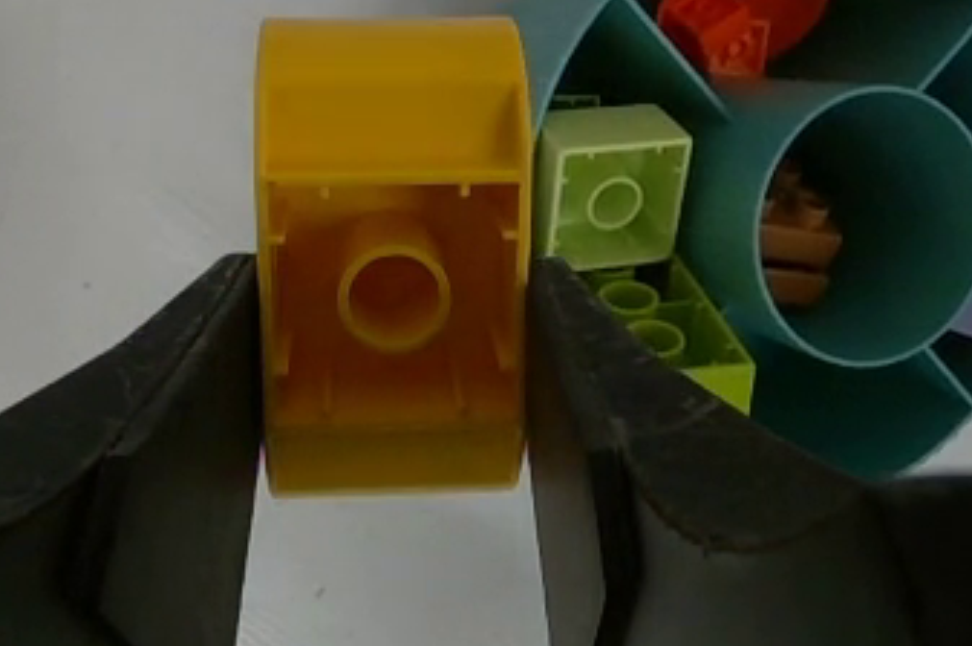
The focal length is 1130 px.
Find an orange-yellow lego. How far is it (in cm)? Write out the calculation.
Location: (390, 125)
Edges: (395, 21), (395, 488)
Apparent span = 488 - 21 = 467 px
Physical span: about 5.8 cm
Distance = focal length * physical span / apparent span = 1130 * 5.8 / 467 = 14.0 cm
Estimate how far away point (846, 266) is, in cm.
28.3
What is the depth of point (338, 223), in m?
0.134
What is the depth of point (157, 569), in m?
0.087
